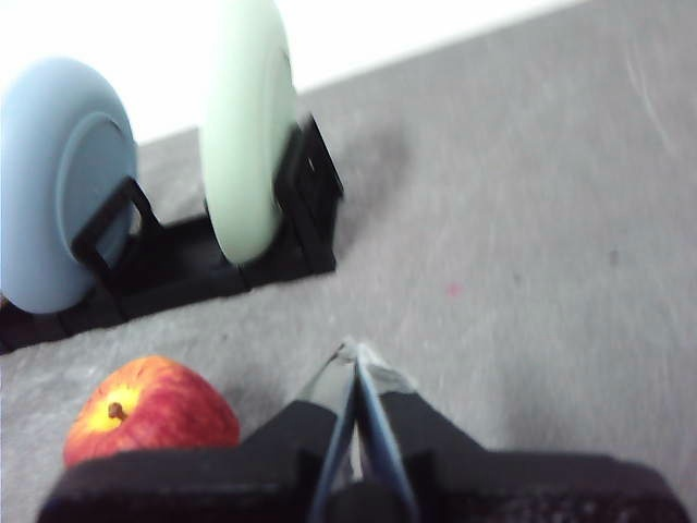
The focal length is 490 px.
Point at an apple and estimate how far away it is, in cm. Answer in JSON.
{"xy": [154, 403], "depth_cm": 21.6}
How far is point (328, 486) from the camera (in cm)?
8.3
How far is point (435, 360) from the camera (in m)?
0.264
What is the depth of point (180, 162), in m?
0.669
